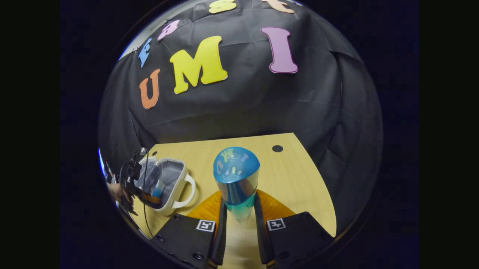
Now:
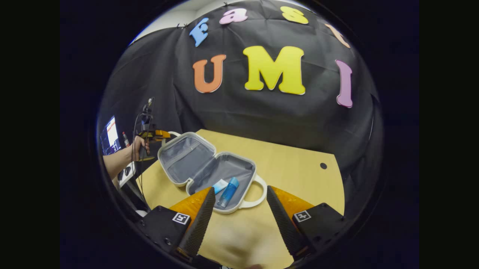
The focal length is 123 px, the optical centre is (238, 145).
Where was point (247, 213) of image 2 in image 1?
hidden
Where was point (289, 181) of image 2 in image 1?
hidden
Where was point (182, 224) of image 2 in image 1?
on the gripper
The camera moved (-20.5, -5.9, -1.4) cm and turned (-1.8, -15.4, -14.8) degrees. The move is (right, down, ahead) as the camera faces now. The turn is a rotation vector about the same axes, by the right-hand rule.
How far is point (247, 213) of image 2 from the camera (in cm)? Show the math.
Same point in image 1: hidden, so can't triangulate
Depth ≈ 39.2 cm
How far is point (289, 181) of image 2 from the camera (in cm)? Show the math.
Same point in image 1: hidden, so can't triangulate
Depth ≈ 51.9 cm
